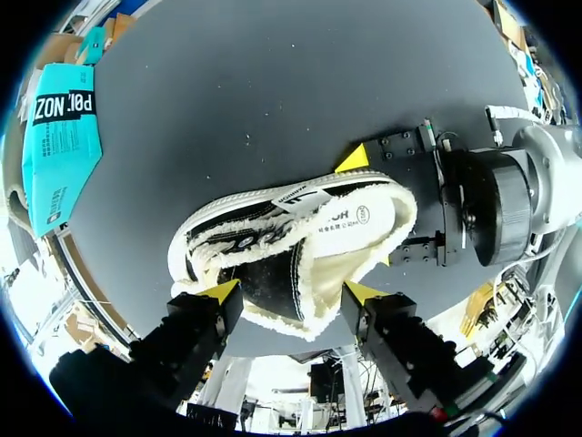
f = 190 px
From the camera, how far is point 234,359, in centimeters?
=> 141.9 cm
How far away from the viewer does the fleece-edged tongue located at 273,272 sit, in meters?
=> 0.116 m
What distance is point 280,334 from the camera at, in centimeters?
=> 27.4 cm
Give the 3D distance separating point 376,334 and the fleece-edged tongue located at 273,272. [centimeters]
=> 7.2 cm
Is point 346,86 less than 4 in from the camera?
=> No
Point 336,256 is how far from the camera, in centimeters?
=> 17.8 cm
